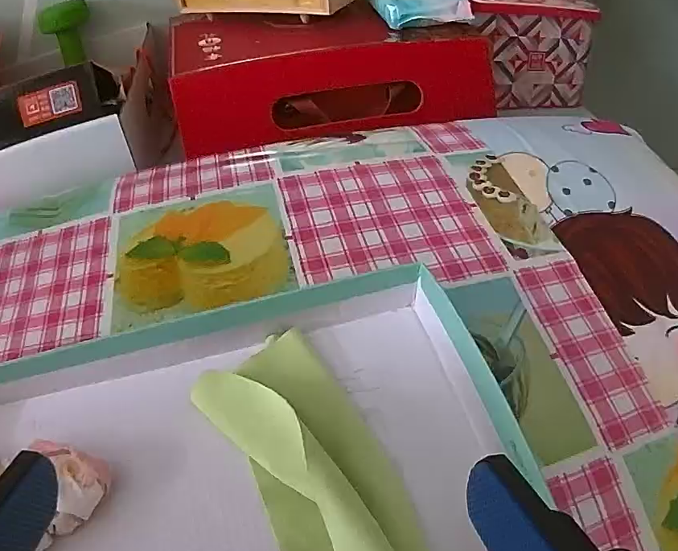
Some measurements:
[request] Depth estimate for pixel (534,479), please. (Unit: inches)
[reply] 6.8 in
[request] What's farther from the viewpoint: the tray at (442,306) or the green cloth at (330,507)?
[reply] the tray
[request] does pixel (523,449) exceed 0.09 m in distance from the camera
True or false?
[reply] true
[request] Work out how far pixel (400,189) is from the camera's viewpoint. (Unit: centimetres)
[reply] 34.0 cm
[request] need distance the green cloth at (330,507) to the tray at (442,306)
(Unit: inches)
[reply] 4.4 in
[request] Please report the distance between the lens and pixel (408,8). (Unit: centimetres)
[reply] 45.6 cm
